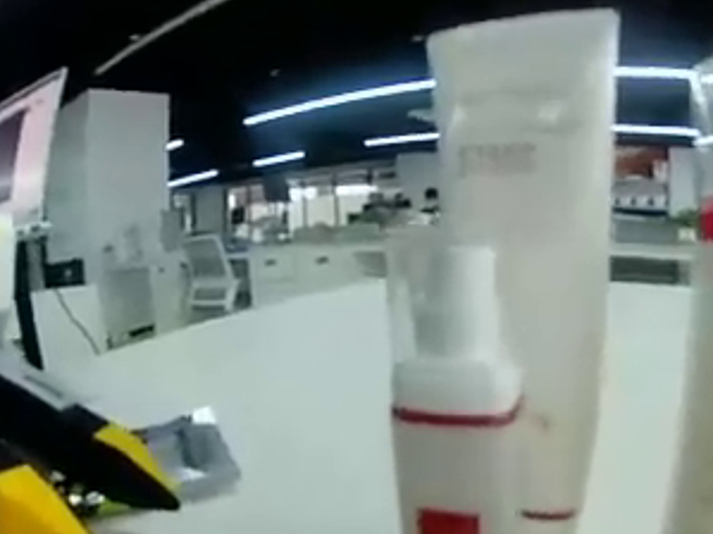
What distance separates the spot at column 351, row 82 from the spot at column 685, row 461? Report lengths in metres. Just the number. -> 5.22
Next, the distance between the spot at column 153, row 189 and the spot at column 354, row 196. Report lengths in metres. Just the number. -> 2.06
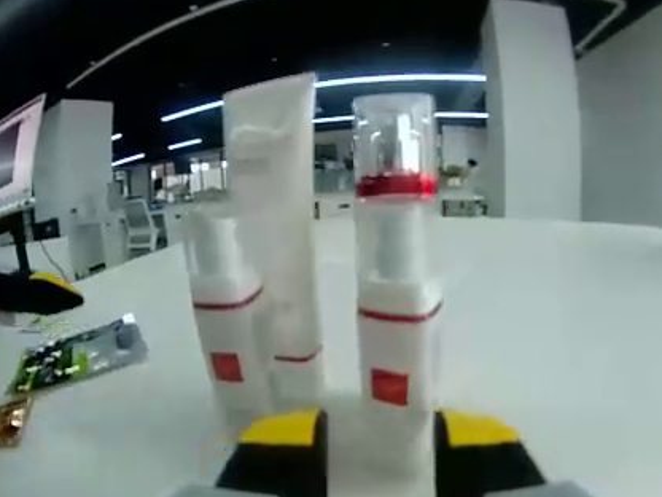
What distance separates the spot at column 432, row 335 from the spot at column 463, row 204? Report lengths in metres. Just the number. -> 2.58
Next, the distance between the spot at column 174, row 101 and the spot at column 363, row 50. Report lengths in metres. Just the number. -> 3.05
